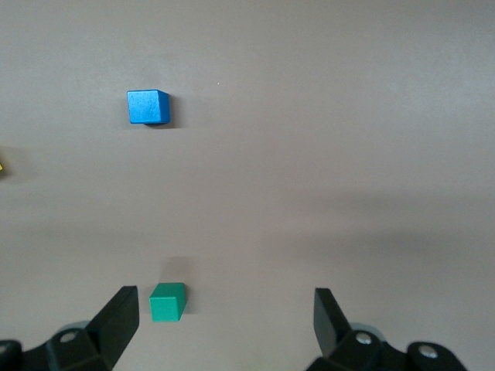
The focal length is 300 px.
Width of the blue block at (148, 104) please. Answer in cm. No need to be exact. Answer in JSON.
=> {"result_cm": 6}
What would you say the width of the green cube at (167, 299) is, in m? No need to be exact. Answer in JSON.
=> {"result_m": 0.06}
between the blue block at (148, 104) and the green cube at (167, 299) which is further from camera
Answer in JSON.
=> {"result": "green cube"}
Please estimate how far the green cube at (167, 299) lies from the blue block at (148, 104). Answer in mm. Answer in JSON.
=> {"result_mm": 328}
